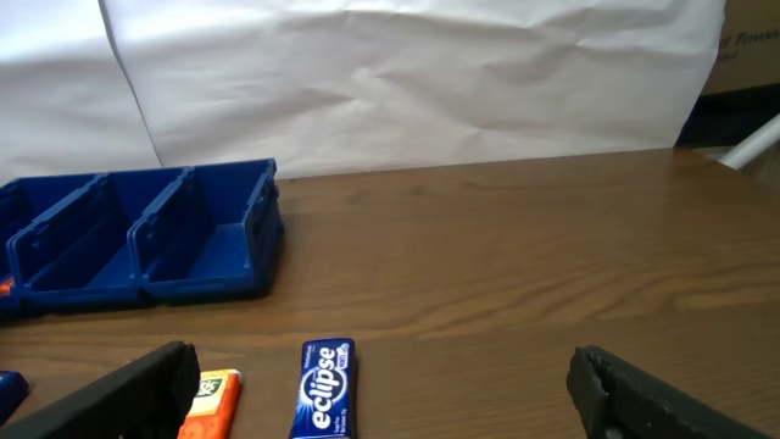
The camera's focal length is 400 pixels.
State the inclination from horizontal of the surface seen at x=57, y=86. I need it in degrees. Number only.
86
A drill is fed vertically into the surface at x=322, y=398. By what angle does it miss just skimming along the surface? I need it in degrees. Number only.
82
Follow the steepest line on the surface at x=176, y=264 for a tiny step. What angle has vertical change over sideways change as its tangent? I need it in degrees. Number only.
86
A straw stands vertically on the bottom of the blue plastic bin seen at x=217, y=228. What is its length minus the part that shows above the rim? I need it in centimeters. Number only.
8
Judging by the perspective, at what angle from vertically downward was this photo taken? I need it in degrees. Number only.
60
